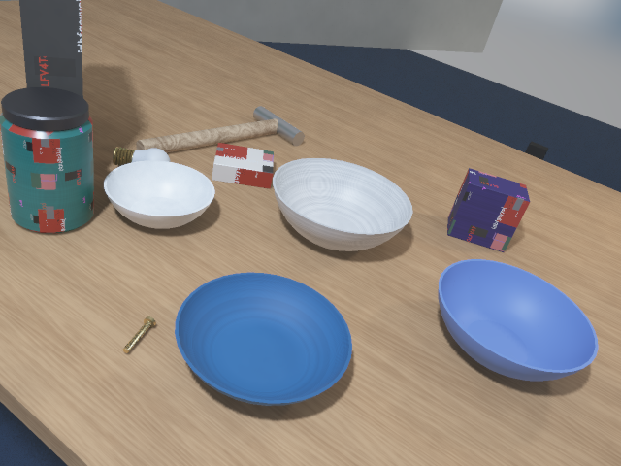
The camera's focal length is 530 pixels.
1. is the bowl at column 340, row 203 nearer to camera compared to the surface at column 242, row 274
No.
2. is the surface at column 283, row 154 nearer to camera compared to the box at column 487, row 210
No.
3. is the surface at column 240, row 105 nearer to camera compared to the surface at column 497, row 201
No.
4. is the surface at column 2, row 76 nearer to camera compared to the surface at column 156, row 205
No.
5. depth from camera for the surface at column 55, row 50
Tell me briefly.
Looks like 57.0 centimeters.
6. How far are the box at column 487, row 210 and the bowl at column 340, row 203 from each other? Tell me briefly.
Roughly 20.5 centimeters in a straight line.
